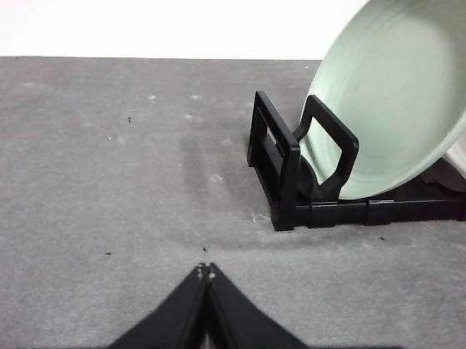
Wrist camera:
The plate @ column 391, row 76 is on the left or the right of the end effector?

right

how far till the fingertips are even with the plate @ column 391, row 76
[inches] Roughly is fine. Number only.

9

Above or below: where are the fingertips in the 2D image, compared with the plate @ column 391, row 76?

below

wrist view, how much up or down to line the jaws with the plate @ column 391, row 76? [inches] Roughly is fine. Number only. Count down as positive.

-2

